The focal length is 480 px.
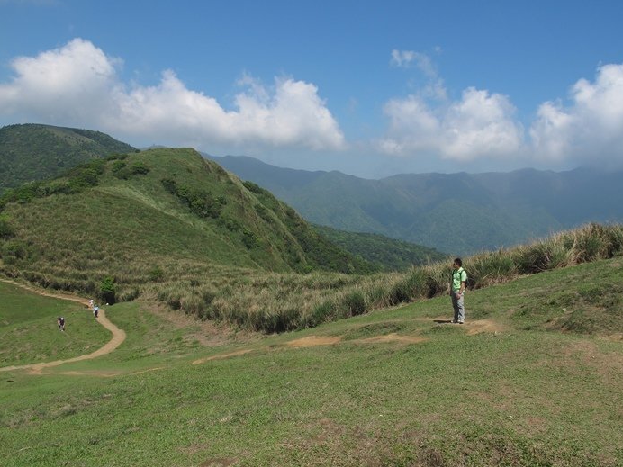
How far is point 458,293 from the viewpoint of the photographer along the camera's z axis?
1293 centimetres

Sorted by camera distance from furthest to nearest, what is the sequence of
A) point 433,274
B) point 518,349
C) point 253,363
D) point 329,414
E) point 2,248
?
point 2,248, point 433,274, point 253,363, point 518,349, point 329,414

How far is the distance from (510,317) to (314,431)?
27.9ft

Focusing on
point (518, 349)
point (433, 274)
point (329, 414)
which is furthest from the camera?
point (433, 274)

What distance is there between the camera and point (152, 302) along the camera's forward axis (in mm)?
35137

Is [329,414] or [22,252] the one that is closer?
[329,414]

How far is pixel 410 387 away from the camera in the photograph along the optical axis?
7441 mm

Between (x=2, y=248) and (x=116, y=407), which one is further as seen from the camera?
(x=2, y=248)

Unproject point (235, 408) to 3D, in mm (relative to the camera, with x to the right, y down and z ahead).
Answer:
(-1242, 2883, 7912)

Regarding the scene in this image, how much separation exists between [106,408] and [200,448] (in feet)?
16.4

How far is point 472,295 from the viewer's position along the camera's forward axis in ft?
55.4

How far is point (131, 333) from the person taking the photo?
95.5 ft

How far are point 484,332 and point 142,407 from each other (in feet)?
25.6

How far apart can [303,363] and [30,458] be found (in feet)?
17.7

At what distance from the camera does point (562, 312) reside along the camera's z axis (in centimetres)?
1180

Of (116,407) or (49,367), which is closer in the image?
(116,407)

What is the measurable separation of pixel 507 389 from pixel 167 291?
102 feet

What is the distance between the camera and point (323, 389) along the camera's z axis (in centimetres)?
818

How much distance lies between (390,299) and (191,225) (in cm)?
5483

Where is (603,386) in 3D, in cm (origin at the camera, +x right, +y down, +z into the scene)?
(409, 214, 654)

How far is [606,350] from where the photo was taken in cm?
784

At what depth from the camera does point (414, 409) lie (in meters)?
6.34

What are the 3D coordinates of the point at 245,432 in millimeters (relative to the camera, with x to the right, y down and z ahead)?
(-896, 2712, 6561)
